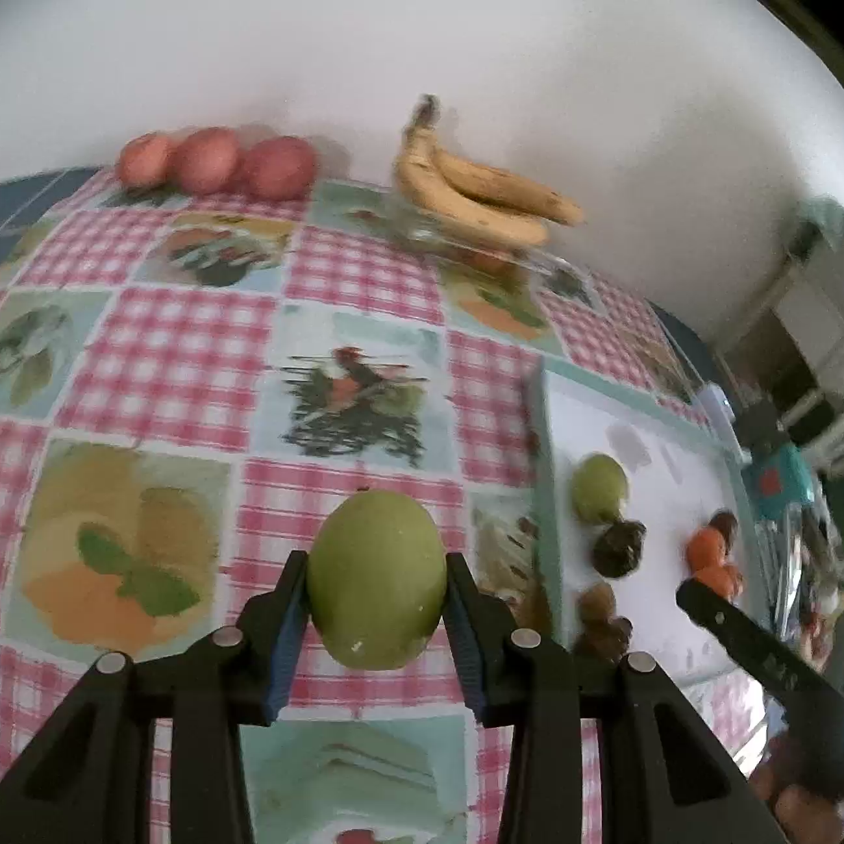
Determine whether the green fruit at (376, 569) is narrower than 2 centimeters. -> no
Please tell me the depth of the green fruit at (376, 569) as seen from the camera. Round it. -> The depth is 9 centimeters.
